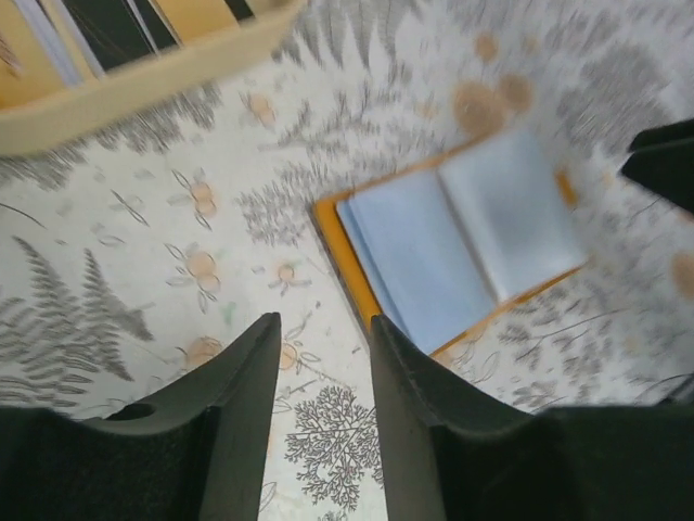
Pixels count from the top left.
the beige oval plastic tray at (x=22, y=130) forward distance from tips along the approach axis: 2.8 in
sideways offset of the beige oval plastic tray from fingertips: 4.6 in to the left
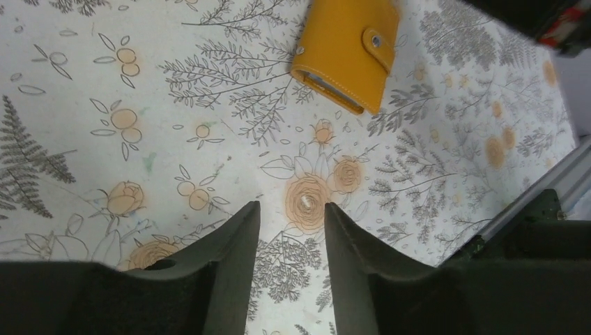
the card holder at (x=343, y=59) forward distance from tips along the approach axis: 4.9 in
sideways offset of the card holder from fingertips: 1.4 in to the right
